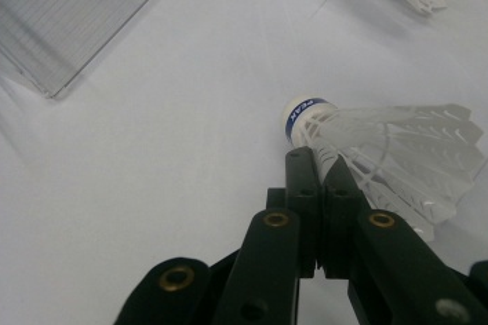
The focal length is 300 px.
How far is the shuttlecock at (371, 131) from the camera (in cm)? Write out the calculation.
Real span ≈ 7.3 cm
Edge pixels: (313, 98), (471, 188)
Span in the image = √((471 - 313)² + (188 - 98)²) = 182 px
Depth = focal length · real span / span in the image = 300 · 7.3 / 182 = 12.0 cm
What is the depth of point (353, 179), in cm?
8.8
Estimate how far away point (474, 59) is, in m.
0.147
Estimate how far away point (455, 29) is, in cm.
15.4
